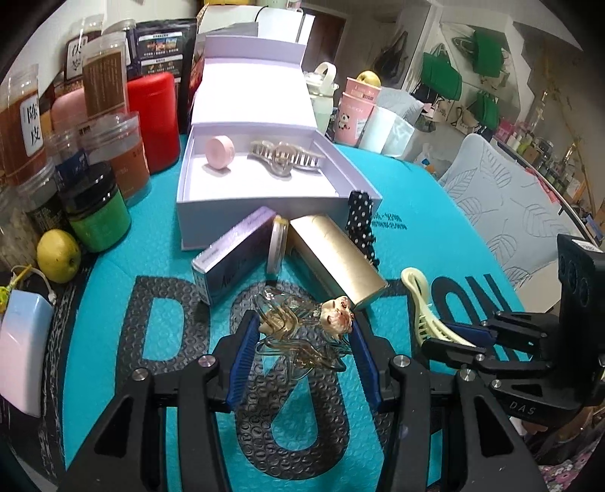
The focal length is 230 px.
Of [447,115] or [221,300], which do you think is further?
[447,115]

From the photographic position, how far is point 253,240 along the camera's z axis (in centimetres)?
19.1

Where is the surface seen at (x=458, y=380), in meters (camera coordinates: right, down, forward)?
(0.057, 0.045, 0.061)

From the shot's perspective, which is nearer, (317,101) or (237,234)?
(237,234)

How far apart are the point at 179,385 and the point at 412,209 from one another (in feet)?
1.38

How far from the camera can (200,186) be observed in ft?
0.94

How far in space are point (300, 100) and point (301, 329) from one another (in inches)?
17.21

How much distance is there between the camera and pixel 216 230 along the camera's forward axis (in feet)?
0.70

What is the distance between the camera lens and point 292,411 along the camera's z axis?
0.14 meters

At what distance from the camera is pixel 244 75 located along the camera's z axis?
0.35 meters

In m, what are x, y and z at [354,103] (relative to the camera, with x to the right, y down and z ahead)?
(0.123, -0.356, 0.446)

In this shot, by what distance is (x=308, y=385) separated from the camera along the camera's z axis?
15.9 centimetres

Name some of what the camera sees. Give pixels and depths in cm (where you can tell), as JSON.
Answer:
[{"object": "gold carton", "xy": [337, 257], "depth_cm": 20.3}, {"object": "red canister", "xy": [153, 120], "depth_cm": 23.6}, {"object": "open lilac box", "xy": [217, 217], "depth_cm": 20.4}, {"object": "pink round case", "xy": [220, 151], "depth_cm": 29.7}, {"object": "polka-dot scrunchie", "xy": [361, 223], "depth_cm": 22.3}, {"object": "yellow-green fruit", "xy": [59, 255]}]

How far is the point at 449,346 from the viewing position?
13.5 cm

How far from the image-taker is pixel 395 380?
0.235ft

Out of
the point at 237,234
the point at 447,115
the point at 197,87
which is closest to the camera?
the point at 237,234

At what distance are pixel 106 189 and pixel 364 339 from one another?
0.25 metres

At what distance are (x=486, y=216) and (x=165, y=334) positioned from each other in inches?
26.22
